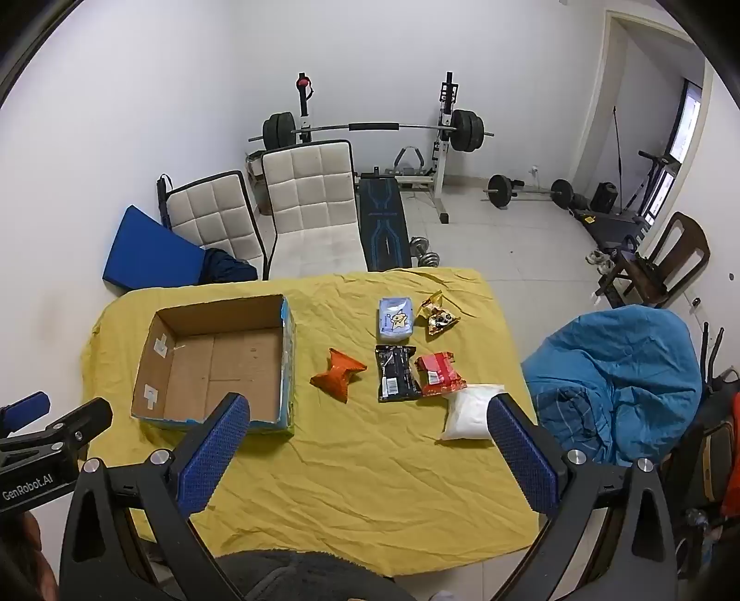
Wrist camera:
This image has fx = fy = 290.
Comparing how far the spot at 558,347 and the spot at 147,469 are from the camera, the nearer is the spot at 147,469.
From the viewpoint of this photo, the spot at 318,327 is 623 mm away.
Depth-wise, the spot at 475,115 exceeds the spot at 444,285 by 786 mm.
